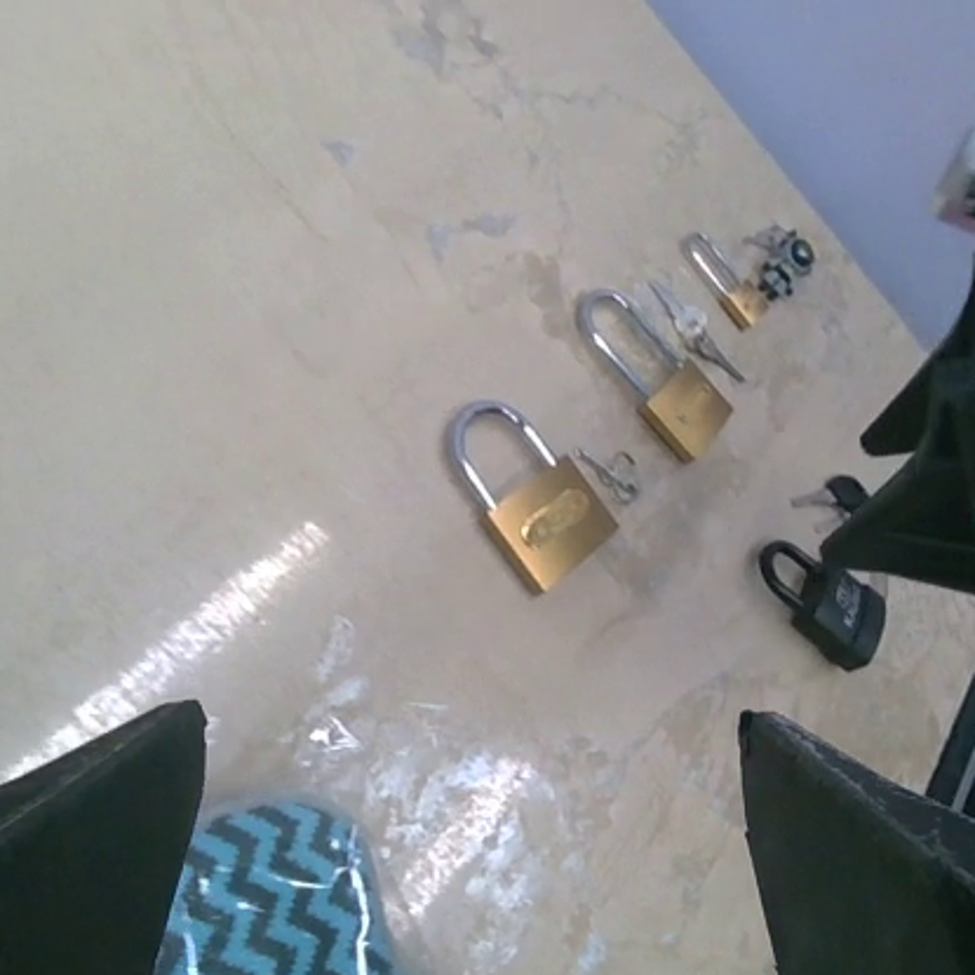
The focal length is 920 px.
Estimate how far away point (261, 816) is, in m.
0.324
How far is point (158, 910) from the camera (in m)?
0.128
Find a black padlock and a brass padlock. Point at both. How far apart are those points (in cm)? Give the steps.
Black padlock: pixel (839, 616), depth ≈ 55.0 cm
Brass padlock: pixel (553, 518), depth ≈ 47.7 cm
Offset across the image ≈ 18.4 cm
Depth offset = 55.0 − 47.7 = 7.3 cm
Distance = √(offset across the image² + depth offset²) = √(18.4² + 7.3²) = 19.8 cm
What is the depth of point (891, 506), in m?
0.386
